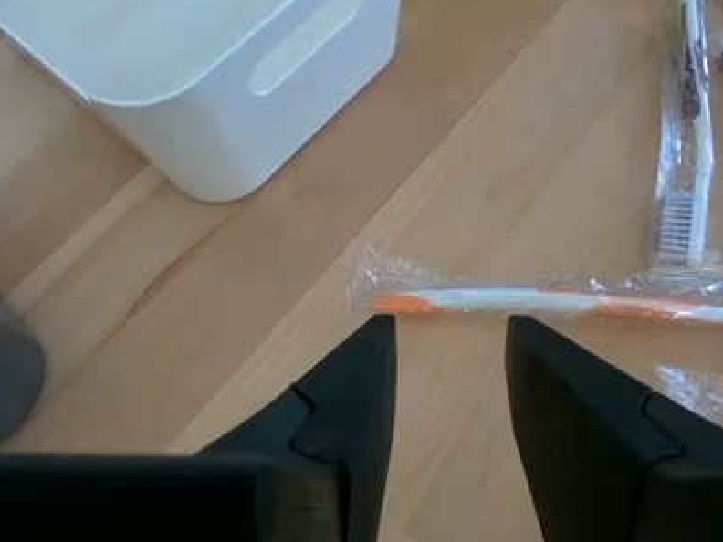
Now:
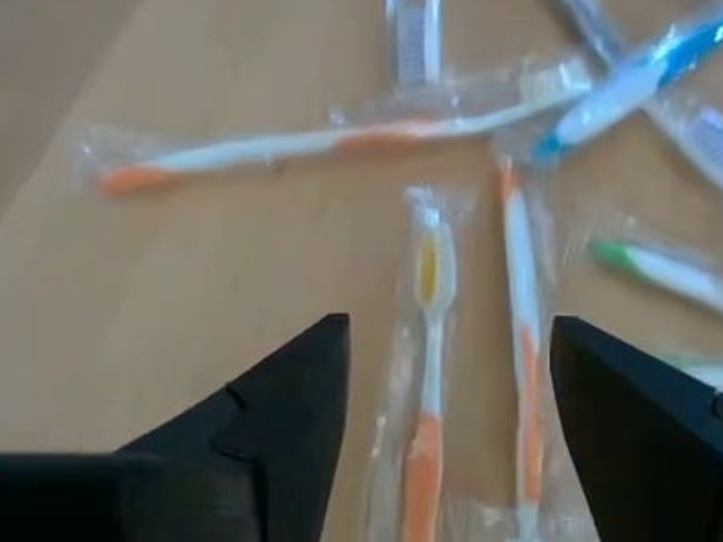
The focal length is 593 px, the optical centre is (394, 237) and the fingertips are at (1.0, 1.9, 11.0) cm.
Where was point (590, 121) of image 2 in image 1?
out of view
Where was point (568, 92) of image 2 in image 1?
out of view
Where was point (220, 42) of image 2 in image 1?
[494, 197]
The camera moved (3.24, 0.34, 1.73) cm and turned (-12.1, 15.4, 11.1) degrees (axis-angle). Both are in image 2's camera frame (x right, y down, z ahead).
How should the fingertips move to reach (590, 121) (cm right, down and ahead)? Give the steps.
Same point in image 1: out of view, so can't triangulate
Estimated depth ≈ 21.9 cm
Right of the camera = (x − centre x) × depth ÷ focal length = (590 − 394) × 21.9 ÷ 593 = 7.2 cm
Down from the camera = (y − centre y) × depth ÷ focal length = (121 − 237) × 21.9 ÷ 593 = -4.3 cm
Offset = (right, down, depth) − fingertips = (7.2, -4.3, 21.9) − (1.0, 1.9, 11.0) = (6.2, -6.2, 10.9) cm
Between the fingers? no
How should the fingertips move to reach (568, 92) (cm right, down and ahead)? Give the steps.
Same point in image 1: out of view, so can't triangulate
Estimated depth ≈ 22.6 cm
Right of the camera = (x − centre x) × depth ÷ focal length = (568 − 394) × 22.6 ÷ 593 = 6.6 cm
Down from the camera = (y − centre y) × depth ÷ focal length = (92 − 237) × 22.6 ÷ 593 = -5.5 cm
Offset = (right, down, depth) − fingertips = (6.6, -5.5, 22.6) − (1.0, 1.9, 11.0) = (5.6, -7.4, 11.6) cm
Between the fingers? no
